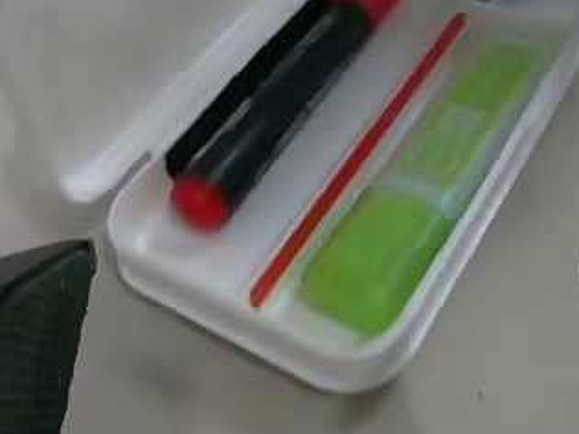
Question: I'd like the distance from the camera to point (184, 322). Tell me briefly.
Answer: 18.5 cm, roughly.

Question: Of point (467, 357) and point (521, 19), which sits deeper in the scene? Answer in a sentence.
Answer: Point (521, 19), it's more distant.

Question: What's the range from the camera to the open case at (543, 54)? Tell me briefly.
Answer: Around 22.4 cm.

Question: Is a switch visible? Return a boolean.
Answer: False

